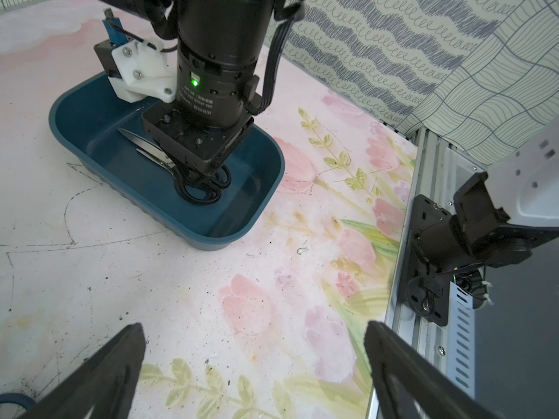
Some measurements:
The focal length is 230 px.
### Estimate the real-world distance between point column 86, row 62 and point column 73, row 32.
Roughly 7.1 cm.

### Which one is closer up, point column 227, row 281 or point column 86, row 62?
Closer: point column 227, row 281

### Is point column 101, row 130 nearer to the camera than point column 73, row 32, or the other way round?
point column 101, row 130

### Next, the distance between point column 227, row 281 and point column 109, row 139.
Estimated: 23.5 cm.

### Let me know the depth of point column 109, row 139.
The depth is 28.9 cm.

